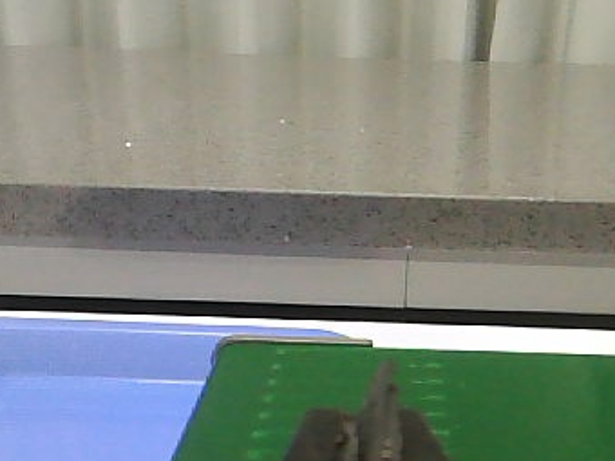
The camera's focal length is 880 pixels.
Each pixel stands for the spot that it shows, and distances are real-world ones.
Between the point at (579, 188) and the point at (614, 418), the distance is 0.268 m.
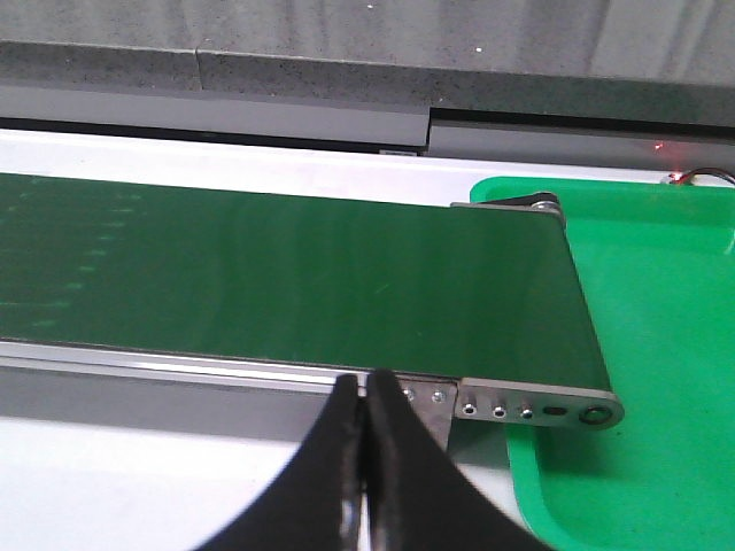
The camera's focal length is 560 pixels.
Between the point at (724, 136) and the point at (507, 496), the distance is 0.439 m.
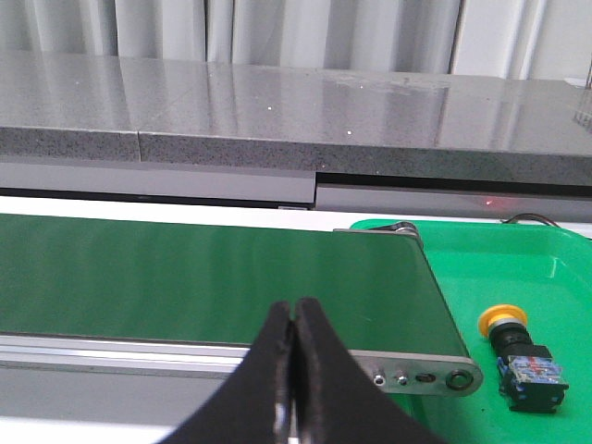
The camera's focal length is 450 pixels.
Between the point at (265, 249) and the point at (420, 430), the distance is 0.313 m.
